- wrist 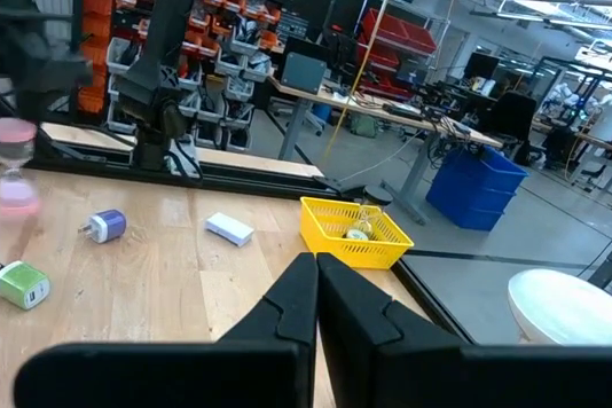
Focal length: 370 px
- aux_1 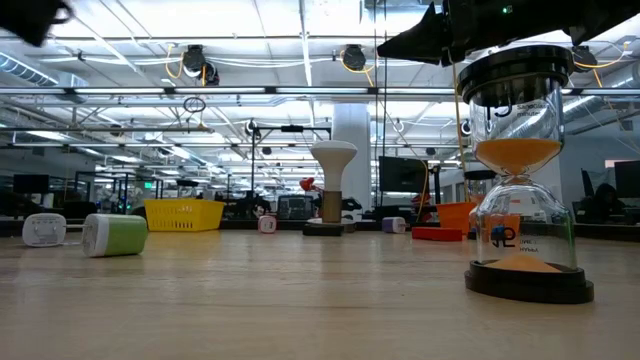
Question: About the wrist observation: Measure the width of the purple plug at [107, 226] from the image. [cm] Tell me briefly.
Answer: roughly 5 cm

